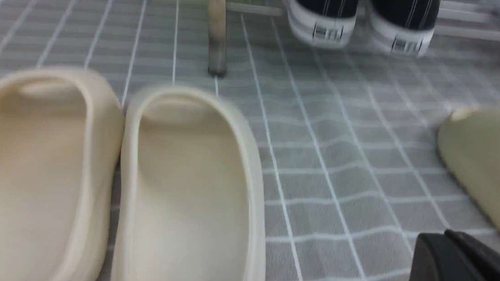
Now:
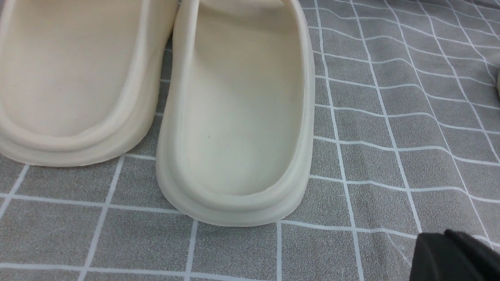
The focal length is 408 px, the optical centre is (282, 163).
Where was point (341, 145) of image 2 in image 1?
[295, 242]
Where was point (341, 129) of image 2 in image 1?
[294, 224]
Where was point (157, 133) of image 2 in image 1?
[109, 271]
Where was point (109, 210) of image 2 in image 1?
out of view
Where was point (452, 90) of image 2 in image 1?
[397, 160]
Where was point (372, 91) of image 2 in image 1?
[321, 177]
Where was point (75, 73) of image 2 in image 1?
[24, 220]
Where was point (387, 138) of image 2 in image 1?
[339, 224]
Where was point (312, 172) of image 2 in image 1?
[268, 280]
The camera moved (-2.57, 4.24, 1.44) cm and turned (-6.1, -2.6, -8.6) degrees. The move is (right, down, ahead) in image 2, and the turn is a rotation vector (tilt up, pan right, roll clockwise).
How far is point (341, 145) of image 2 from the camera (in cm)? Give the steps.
Match in image 1: (295, 242)
Lens distortion: small
With the camera's turn undone = (295, 242) rotated by (6.1, 2.6, 8.6) degrees = (305, 200)
Shift in y = 200 - 145 = 55 px
Pixels from centre = 200 - 163 = 37 px
Depth = (focal length · move down - pixels from centre · move ahead) / shift = (408 · 4.24 - 37 · 1.44) / 55 = (1729.92 - 53.28) / 55 = 1676.64 / 55 = 30.5 cm
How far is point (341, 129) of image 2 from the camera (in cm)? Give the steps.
Match in image 1: (294, 224)
Lens distortion: small
With the camera's turn undone = (294, 224) rotated by (6.1, 2.6, 8.6) degrees = (306, 183)
Shift in y = 183 - 129 = 54 px
Pixels from centre = 183 - 163 = 20 px
Depth = (focal length · move down - pixels from centre · move ahead) / shift = (408 · 4.24 - 20 · 1.44) / 54 = (1729.92 - 28.8) / 54 = 1701.12 / 54 = 31.5 cm
